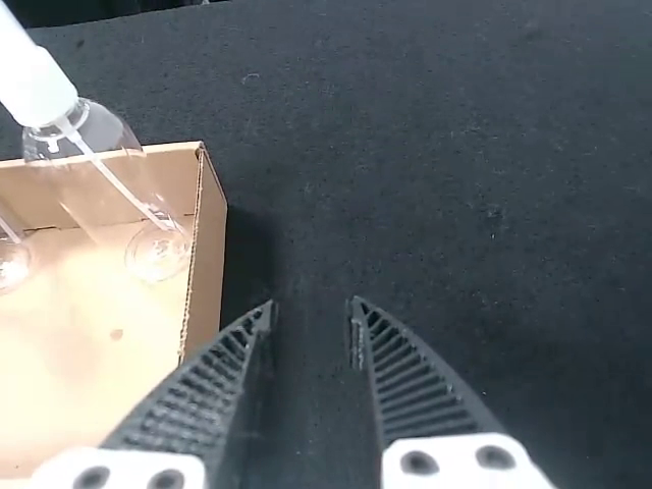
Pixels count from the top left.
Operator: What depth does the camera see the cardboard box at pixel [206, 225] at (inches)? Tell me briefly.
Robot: 9.3 inches.
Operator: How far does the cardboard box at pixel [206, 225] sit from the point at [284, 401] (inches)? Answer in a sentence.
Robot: That's roughly 3.8 inches.
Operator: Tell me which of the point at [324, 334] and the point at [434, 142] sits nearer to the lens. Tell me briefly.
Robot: the point at [324, 334]
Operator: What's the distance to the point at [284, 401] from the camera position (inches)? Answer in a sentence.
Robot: It's roughly 9.1 inches from the lens.
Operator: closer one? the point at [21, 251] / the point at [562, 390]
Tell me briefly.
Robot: The point at [562, 390], it seems.
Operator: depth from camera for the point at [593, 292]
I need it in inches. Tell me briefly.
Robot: Around 9.4 inches.
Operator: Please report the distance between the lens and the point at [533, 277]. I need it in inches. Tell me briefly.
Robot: About 9.7 inches from the camera.
